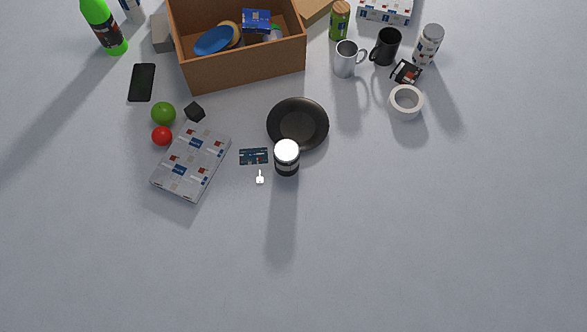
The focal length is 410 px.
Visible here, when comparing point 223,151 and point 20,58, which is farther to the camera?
point 20,58

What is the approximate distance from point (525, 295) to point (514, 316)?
6.4 centimetres

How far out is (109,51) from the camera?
1.356 m

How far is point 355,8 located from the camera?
4.813 feet

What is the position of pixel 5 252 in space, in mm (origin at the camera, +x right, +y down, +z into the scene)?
(-787, 235, 1111)

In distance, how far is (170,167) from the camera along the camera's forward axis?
118.1 centimetres

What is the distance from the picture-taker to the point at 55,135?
125.4 cm

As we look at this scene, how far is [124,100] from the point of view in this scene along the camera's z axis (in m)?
1.307

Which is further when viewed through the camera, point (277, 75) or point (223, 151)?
point (277, 75)

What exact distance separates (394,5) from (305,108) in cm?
49.4

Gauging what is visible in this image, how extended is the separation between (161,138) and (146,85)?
0.237 m

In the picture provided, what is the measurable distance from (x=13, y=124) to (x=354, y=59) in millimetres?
1083

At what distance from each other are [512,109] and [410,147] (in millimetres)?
368

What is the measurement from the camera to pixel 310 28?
1430 millimetres

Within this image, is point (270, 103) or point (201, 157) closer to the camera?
point (201, 157)

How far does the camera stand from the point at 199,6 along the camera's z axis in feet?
4.311

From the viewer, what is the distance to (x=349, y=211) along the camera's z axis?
1.163 meters

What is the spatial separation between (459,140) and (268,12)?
0.727m

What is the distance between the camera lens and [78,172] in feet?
3.957

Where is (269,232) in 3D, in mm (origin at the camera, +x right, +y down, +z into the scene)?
(-67, 186, 1137)

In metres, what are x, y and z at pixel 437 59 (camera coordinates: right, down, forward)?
(0.488, -0.360, 1.378)
